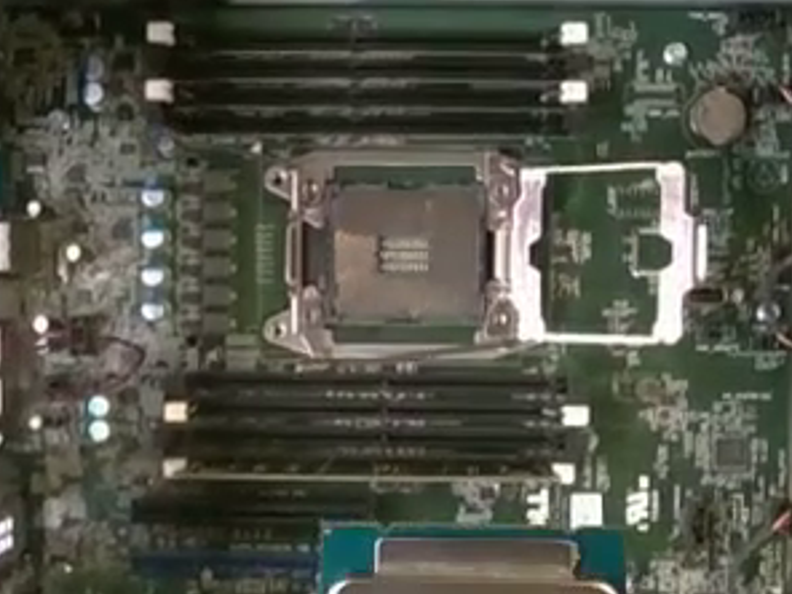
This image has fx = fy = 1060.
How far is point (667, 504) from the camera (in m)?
0.397
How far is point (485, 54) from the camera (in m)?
0.389
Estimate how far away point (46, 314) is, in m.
0.393
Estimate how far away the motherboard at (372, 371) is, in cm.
39.5
